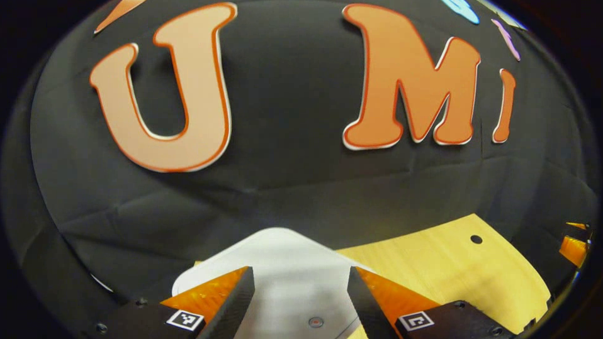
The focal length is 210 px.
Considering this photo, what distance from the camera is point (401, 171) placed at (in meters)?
0.402

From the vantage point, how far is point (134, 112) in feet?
0.807

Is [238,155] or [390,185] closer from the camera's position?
[238,155]

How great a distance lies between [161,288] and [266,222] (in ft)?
1.737

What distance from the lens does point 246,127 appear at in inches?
11.73

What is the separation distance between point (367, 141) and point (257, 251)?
0.273 meters

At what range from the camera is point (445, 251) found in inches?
20.08

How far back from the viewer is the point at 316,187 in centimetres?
38.2

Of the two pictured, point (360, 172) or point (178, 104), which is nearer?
point (178, 104)

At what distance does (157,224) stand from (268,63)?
0.438m

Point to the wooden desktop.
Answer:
(462, 272)

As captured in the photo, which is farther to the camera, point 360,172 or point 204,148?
point 360,172

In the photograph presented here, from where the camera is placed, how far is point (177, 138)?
0.920 feet

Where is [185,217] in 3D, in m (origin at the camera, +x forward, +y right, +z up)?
(0.385, -0.258, -0.117)

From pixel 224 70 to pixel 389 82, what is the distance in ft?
0.847

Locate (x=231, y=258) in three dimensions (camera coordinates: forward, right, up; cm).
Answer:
(23.6, -9.4, -13.4)

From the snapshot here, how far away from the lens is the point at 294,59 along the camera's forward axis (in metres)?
0.256

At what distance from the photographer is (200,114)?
263mm
